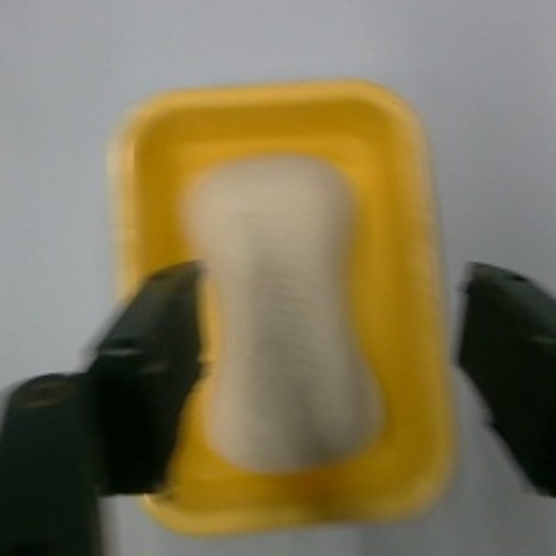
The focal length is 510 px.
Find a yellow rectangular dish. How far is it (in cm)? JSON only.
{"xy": [140, 174], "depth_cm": 15.3}
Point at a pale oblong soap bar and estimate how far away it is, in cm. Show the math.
Location: (283, 306)
Endpoints: (268, 155), (302, 469)
Apparent span = sqrt((302 - 268)**2 + (469 - 155)**2) = 316 px
Physical span ~ 9.0 cm
Distance from the camera = focal length * physical span / apparent span = 510 * 9.0 / 316 = 14.5 cm
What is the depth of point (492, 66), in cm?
19.4
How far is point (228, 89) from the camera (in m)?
0.15
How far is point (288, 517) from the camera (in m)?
0.14
